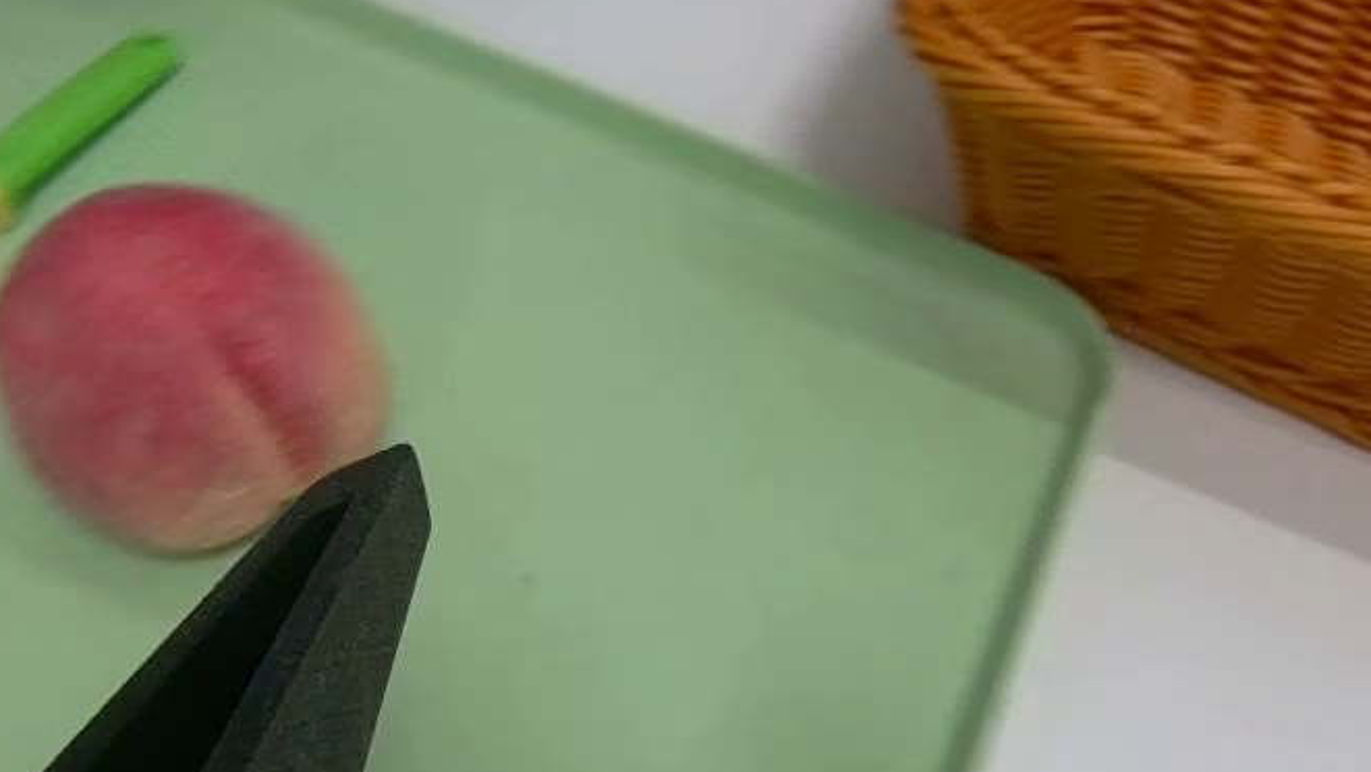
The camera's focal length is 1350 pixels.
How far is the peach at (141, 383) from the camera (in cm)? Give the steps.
Physical size: about 6.8 cm
Opposite edges: (28, 462), (322, 257)
Size in the image = sqrt((322 - 28)^2 + (462 - 257)^2) = 358 px
Distance from the camera = focal length * physical size / size in the image = 1350 * 6.8 / 358 = 25.6 cm
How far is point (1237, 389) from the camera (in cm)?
38.6
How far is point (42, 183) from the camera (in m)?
0.34
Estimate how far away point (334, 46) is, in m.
0.40
